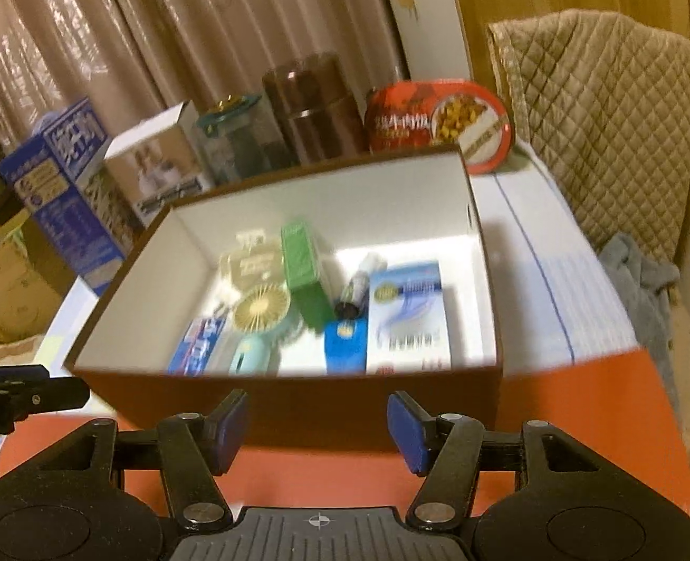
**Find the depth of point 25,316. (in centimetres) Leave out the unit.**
104.7

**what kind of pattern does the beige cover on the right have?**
it has a quilted diamond pattern.

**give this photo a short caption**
open box of small household items

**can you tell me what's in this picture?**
a gripper faces an open box with a white inside holding small packages, a little fan and bottles, with more packages and containers behind it.

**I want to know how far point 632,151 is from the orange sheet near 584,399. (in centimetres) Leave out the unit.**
52.1

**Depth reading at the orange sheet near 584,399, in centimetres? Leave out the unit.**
26.3

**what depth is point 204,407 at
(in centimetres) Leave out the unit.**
26.0

